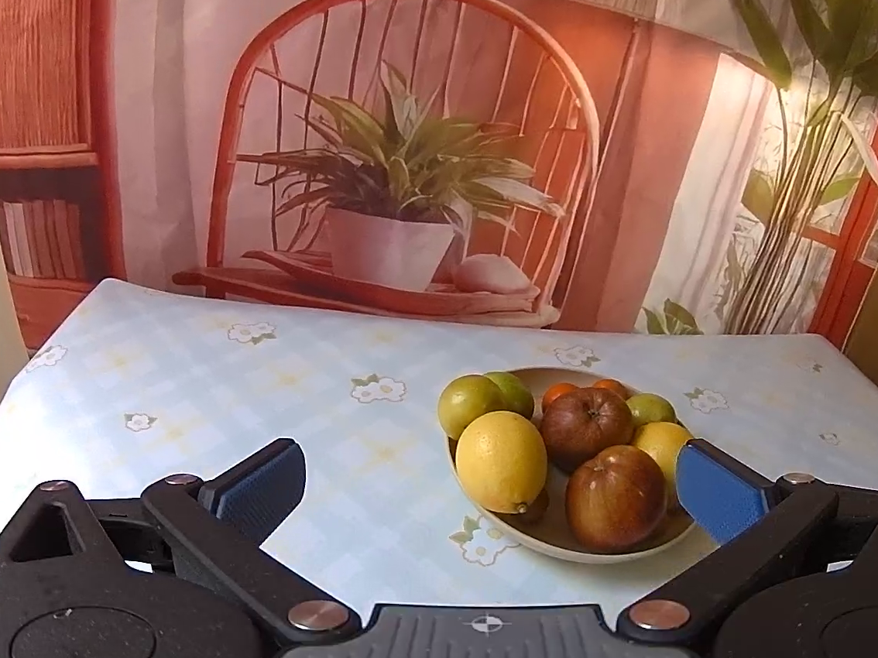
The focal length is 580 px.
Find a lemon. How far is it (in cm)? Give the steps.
Pixel: (501, 453)
Edge pixels: (501, 411), (501, 512)
Apparent size = 512 - 411 = 101 px
Physical size ≈ 6.0 cm
Depth = focal length · physical size / apparent size = 580 · 6.0 / 101 = 34.5 cm
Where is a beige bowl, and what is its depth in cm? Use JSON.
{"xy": [548, 536], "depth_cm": 34.5}
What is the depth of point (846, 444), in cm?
48.5
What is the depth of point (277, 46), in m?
0.506
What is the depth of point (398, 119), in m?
0.563
